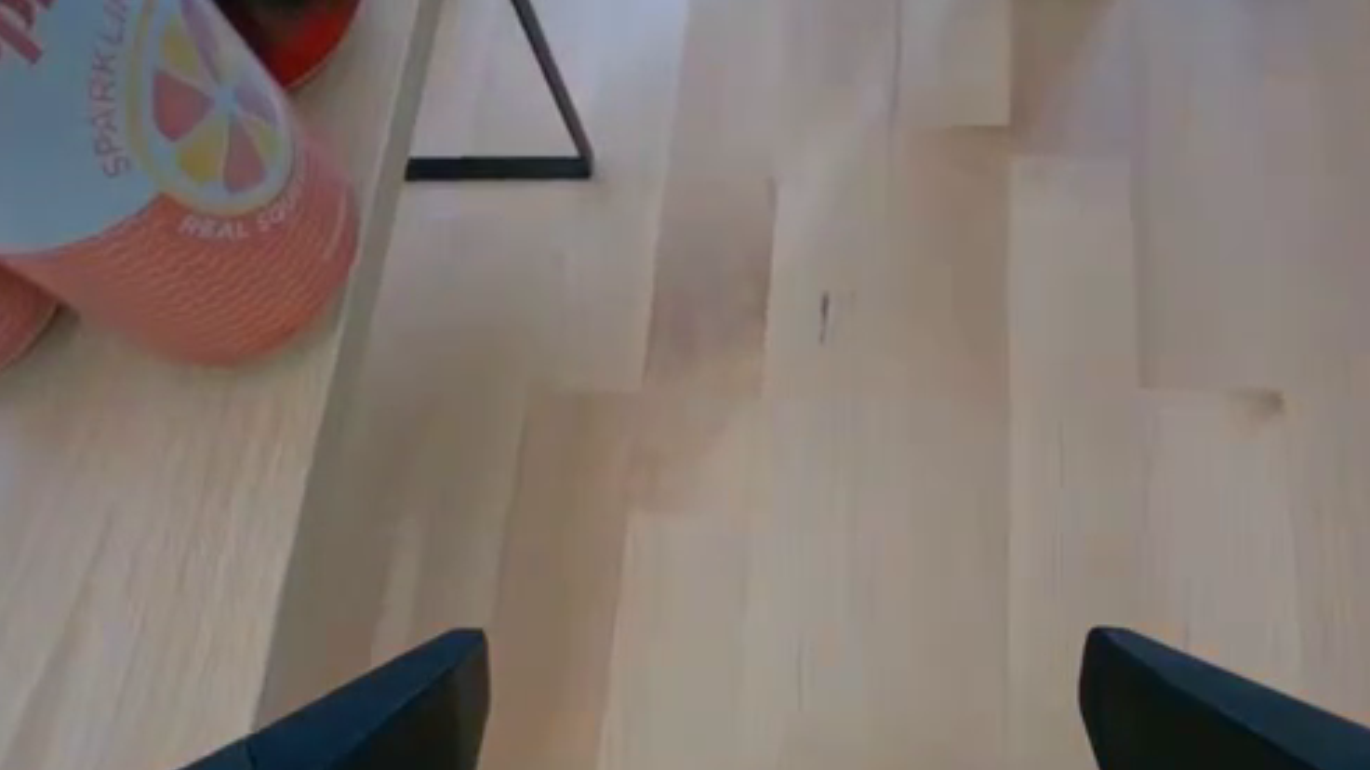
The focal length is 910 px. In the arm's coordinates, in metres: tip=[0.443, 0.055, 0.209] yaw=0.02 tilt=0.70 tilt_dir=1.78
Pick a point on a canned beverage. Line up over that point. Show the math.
Canned beverage: pixel (73, 124)
Going straight down, the gripper lands at: (823, 765)
Error right in the picture ~ -0.108 m
Error up in the picture ~ 0.088 m
Picture right, in the arm's axes = (cos(yaw), sin(yaw)) = (cos(0.02), sin(0.02)) = (1.000, 0.020)
Picture up, in the arm's axes = (-sin(yaw), cos(yaw)) = (-0.020, 1.000)
Move = error right * picture right + error up * picture up = -0.108 * (1.000, 0.020) + 0.088 * (-0.020, 1.000) = (-0.110, 0.086) m
Goal = tip + move = (0.443, 0.055) + (-0.110, 0.086) = (0.333, 0.141) m
Length of the move = sqrt((-0.110)**2 + 0.086**2) = 0.140 m
Already lined up (within 0.02 m)? 0.140 >= 0.02, so no
